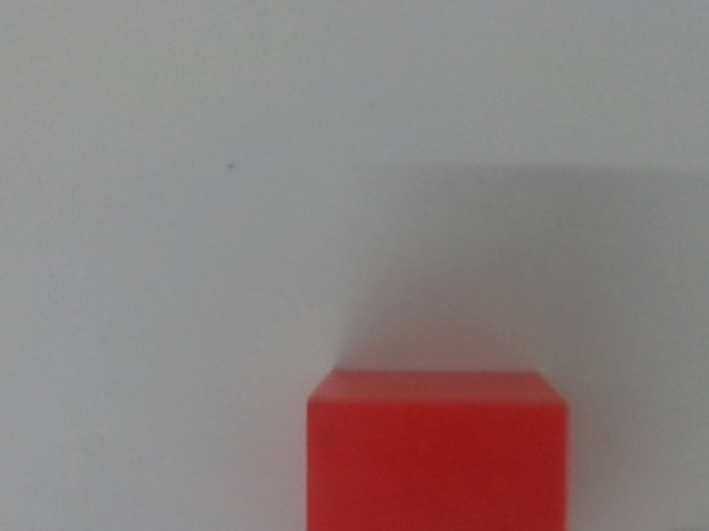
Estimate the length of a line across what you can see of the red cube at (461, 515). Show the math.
True size: about 4.6 cm
Endpoints: (309, 514), (566, 517)
Size in pixels = sqrt((566 - 309)^2 + (517 - 514)^2) = 257 px
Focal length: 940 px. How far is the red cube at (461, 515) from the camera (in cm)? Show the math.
Depth = focal length * true size / size in pixels = 940 * 4.6 / 257 = 16.8 cm
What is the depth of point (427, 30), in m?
0.218
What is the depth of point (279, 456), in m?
0.226
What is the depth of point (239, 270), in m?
0.223
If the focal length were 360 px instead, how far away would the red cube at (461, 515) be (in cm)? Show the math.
Depth = focal length * true size / size in pixels = 360 * 4.6 / 257 = 6.4 cm
